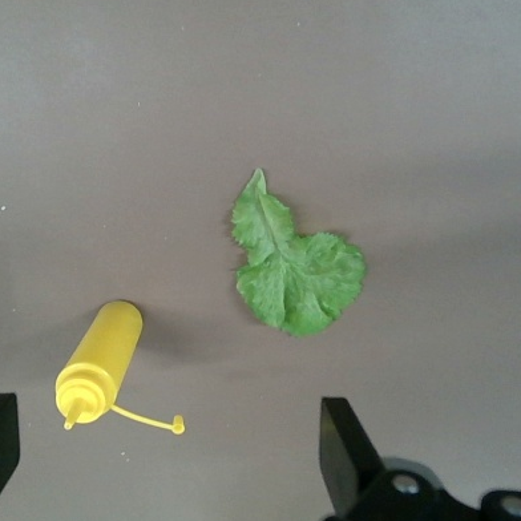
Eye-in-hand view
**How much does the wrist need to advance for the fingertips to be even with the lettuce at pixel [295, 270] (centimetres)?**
About 33.3 centimetres along the axis.

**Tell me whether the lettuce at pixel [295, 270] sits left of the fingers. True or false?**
False.

